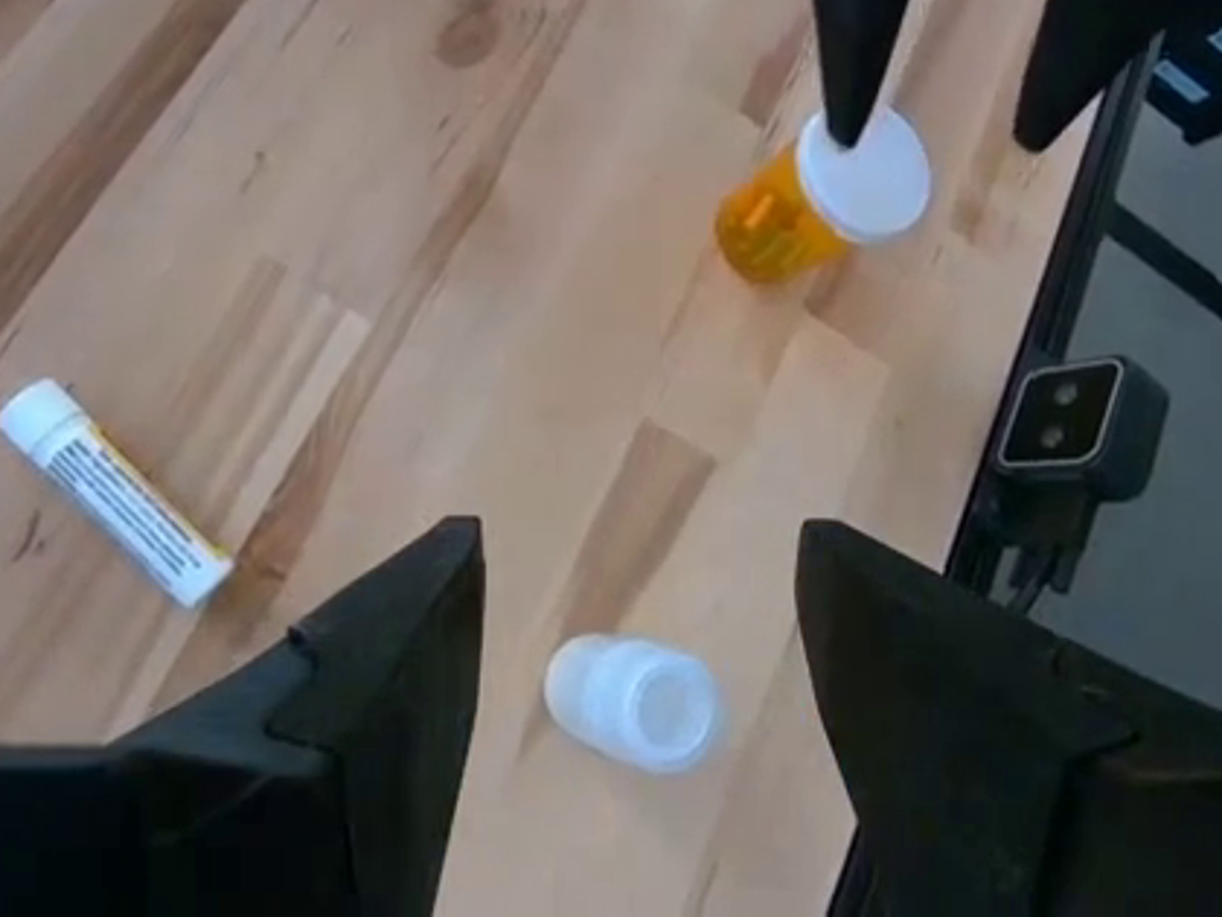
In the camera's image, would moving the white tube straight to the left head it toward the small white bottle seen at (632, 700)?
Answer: no
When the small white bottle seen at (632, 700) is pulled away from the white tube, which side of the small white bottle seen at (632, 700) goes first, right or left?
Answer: right
